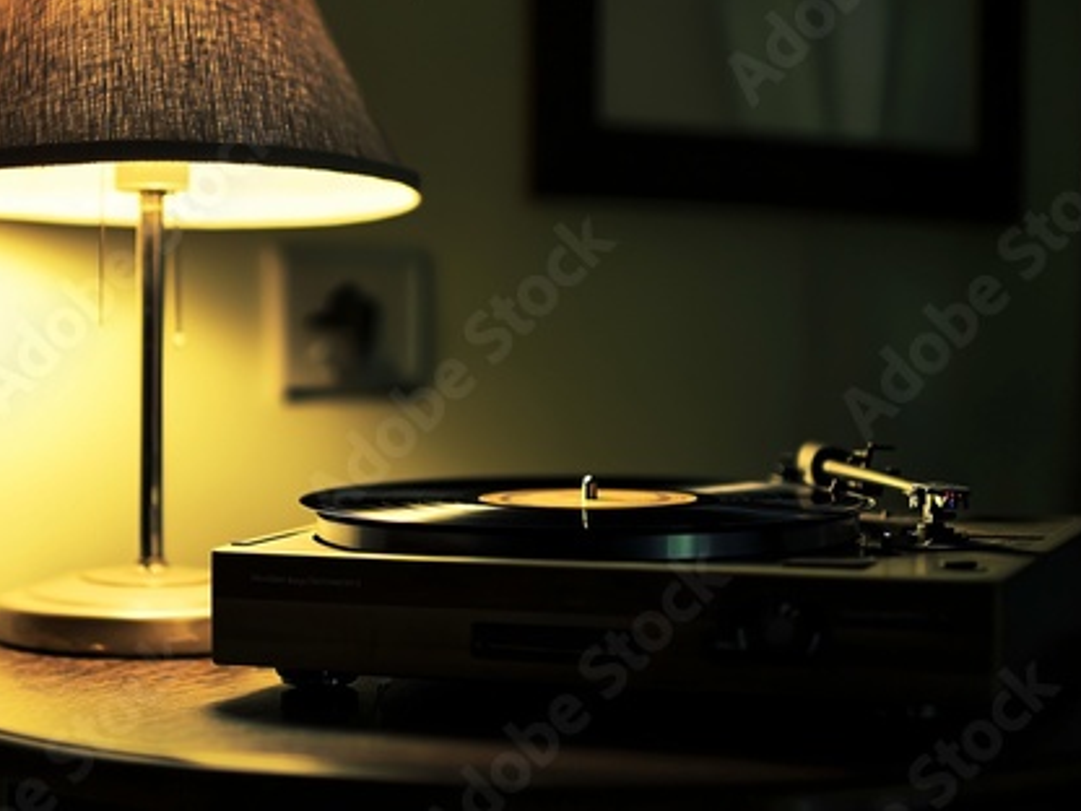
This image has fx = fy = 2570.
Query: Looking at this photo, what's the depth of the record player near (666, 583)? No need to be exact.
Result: 130 cm
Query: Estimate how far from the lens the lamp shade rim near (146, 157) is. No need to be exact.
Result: 144 cm
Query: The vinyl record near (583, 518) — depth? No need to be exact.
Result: 137 cm
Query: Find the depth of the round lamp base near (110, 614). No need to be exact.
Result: 154 cm
